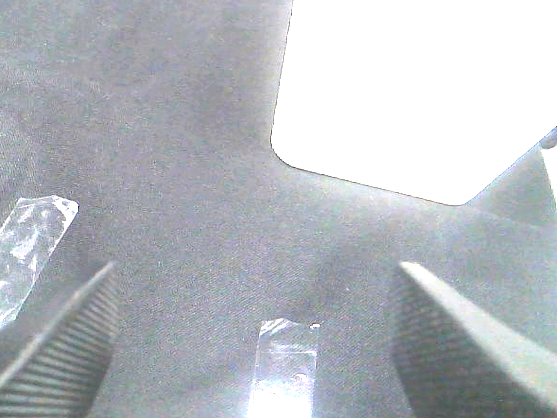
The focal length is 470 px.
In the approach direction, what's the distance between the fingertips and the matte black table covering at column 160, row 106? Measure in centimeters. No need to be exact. 37 cm.
